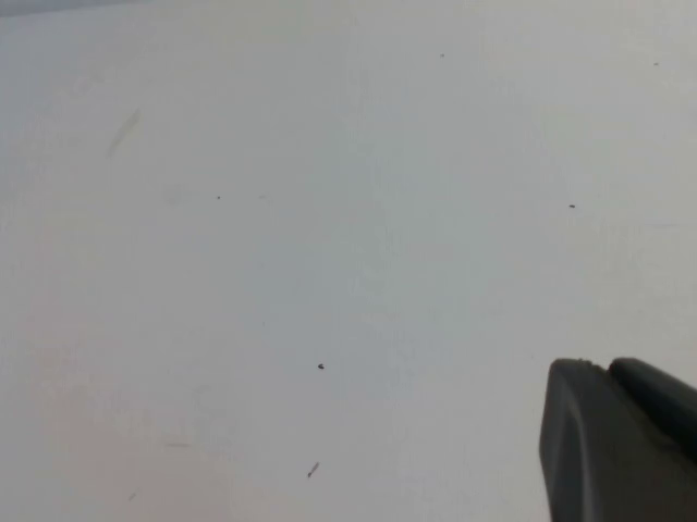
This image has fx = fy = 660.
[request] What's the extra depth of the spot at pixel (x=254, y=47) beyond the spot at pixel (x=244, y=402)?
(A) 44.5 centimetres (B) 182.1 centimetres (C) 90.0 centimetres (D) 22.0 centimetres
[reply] (D)
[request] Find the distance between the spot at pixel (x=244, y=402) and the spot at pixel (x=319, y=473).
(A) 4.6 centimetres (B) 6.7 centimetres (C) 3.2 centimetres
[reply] (A)
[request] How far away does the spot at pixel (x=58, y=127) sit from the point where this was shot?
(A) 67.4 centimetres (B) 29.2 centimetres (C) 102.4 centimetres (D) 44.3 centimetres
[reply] (D)
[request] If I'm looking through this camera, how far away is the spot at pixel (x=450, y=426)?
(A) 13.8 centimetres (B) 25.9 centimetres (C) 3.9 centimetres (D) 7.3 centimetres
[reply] (B)
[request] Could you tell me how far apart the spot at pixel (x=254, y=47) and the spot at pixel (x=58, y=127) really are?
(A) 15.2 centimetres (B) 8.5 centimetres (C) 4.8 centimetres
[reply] (A)
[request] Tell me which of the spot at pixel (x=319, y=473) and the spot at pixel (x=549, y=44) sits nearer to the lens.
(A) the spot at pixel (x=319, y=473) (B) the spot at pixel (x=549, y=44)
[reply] (A)
